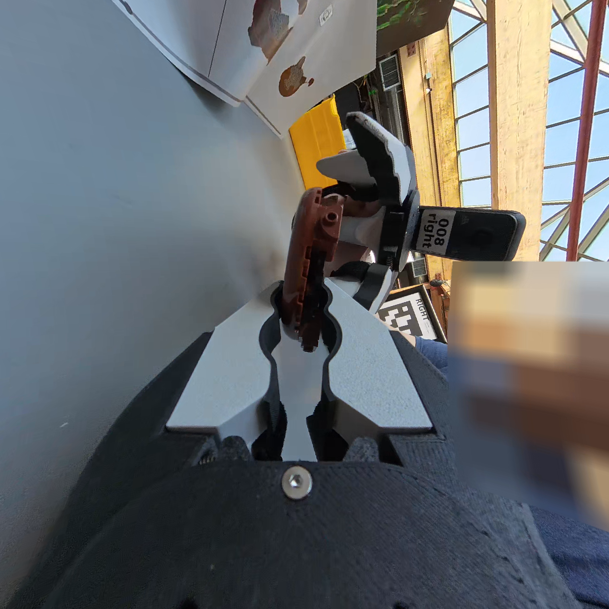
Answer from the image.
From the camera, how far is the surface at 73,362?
around 83 millimeters
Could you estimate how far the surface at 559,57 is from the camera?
around 4667 millimeters
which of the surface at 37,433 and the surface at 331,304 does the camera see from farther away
the surface at 331,304
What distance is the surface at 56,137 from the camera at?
around 93 millimeters
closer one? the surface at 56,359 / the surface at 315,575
the surface at 315,575
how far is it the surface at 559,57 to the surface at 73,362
around 7997 millimeters
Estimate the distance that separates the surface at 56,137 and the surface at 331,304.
around 119 millimeters
